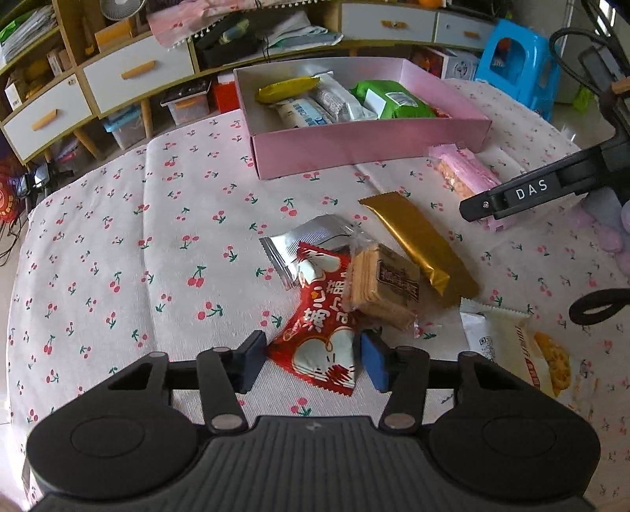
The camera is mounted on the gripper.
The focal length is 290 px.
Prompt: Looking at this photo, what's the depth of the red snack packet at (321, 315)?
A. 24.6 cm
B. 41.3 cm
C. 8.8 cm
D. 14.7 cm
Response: D

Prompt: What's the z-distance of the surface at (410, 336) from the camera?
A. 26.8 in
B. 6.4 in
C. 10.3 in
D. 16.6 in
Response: B

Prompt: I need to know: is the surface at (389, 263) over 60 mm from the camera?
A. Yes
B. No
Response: A

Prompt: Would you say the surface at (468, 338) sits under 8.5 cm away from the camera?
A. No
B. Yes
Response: A

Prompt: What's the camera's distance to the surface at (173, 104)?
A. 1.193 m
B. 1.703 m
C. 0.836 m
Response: C

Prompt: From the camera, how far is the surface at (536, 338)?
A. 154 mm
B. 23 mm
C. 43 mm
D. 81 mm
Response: A

